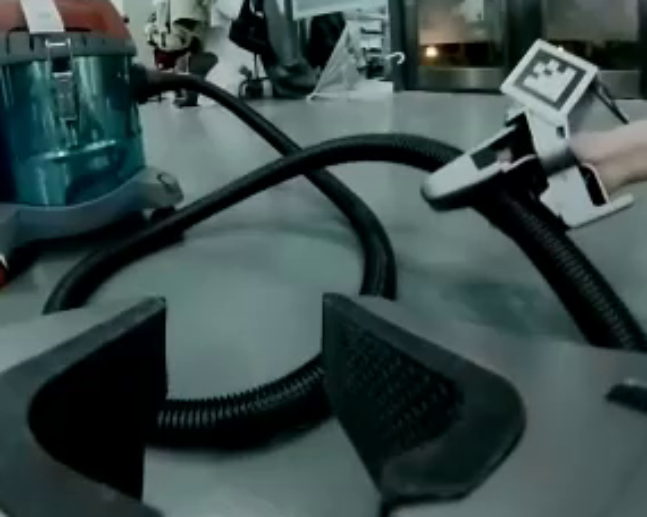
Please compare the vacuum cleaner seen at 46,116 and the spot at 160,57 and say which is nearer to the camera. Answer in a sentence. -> Checking the vacuum cleaner seen at 46,116 against the spot at 160,57, the one with less depth is the vacuum cleaner seen at 46,116.
